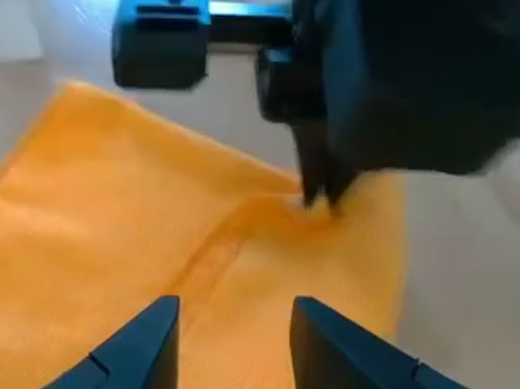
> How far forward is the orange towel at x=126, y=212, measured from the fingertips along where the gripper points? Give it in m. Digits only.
0.144
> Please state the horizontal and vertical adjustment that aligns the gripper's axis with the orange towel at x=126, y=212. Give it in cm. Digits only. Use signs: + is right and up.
(-4.3, -2.1)
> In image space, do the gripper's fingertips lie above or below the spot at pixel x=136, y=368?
above
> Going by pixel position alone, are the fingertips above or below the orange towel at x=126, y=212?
below
